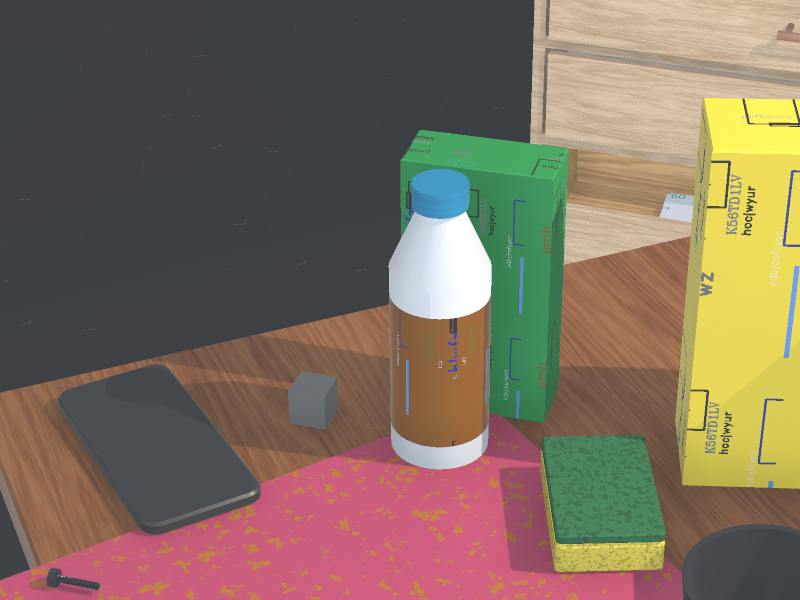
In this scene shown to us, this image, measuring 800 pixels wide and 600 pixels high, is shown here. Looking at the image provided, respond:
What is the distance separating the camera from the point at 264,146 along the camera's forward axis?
9.425 feet

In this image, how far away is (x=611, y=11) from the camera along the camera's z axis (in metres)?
2.17

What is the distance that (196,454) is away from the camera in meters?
1.02

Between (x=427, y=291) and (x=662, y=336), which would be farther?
(x=662, y=336)

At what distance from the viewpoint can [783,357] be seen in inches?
37.80

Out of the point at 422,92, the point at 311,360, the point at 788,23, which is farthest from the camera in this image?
the point at 422,92

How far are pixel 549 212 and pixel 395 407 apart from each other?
0.449 feet

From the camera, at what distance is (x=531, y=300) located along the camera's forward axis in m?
1.02

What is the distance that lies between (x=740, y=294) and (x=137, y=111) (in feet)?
7.04

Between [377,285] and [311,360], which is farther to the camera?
[377,285]

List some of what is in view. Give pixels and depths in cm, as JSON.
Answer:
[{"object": "sponge", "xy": [601, 504], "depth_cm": 95.2}, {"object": "bottle", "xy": [439, 328], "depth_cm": 97.1}]

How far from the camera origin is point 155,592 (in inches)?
36.82

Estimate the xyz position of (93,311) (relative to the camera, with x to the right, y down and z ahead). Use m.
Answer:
(-0.408, 0.015, 2.470)

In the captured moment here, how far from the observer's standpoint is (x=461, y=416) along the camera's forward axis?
1.00 meters

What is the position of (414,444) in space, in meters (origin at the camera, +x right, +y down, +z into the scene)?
(0.008, 0.079, 1.016)

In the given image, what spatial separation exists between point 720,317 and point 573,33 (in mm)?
1293

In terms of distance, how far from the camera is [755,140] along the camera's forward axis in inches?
35.80

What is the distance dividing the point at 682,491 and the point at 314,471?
200mm
